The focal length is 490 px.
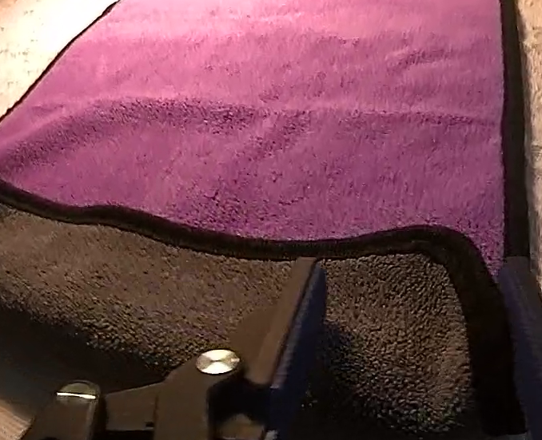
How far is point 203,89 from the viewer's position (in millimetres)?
247

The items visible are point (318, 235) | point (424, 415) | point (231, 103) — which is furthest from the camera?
point (231, 103)

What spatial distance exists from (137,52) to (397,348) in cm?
25.1

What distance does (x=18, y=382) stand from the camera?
0.157 meters

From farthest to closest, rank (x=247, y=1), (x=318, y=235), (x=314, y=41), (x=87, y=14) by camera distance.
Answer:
(x=87, y=14)
(x=247, y=1)
(x=314, y=41)
(x=318, y=235)

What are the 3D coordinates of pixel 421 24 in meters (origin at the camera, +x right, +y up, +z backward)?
(0.080, 0.107, -0.244)

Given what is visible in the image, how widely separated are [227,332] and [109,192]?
105 millimetres

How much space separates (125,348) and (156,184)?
3.33 inches

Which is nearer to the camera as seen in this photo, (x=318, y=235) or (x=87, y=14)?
(x=318, y=235)

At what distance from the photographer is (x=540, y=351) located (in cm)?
7.4

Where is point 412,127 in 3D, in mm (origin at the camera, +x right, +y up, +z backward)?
(58, 38, -192)

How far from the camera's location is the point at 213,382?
79 mm

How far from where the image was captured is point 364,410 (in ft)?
0.357

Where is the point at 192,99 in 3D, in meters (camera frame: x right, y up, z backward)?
(-0.040, 0.057, -0.237)

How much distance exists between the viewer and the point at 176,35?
297 mm

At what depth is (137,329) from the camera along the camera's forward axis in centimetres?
14.0

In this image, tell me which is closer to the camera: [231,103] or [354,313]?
[354,313]

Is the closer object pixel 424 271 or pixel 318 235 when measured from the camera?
pixel 424 271

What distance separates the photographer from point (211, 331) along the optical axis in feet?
0.441

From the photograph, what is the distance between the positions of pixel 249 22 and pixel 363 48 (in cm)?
8.4

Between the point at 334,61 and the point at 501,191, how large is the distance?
116 millimetres

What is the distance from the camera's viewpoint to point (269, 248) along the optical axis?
0.540ft

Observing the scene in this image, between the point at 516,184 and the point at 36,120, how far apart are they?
0.255m
